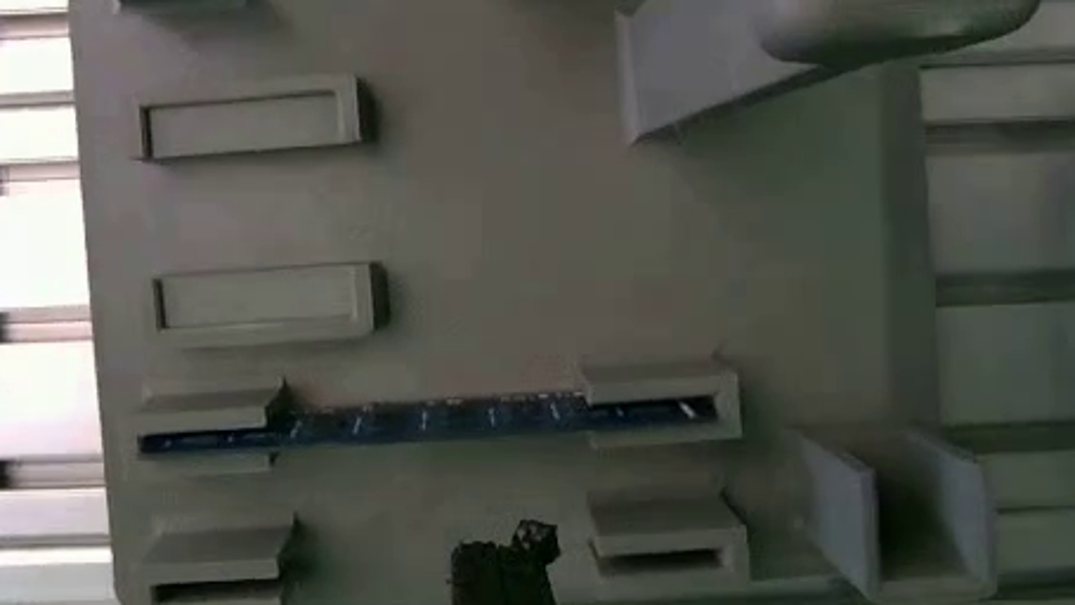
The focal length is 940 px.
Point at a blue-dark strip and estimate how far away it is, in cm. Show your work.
Location: (551, 414)
Opposite edges: (142, 437), (713, 405)
Apparent size = √((713 − 142)² + (437 − 405)²) = 572 px
Actual size ≈ 13.5 cm
Depth = focal length × actual size ÷ apparent size = 940 × 13.5 ÷ 572 = 22.2 cm
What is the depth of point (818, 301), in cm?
23.9
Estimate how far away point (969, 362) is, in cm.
24.5
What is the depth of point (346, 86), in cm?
22.8
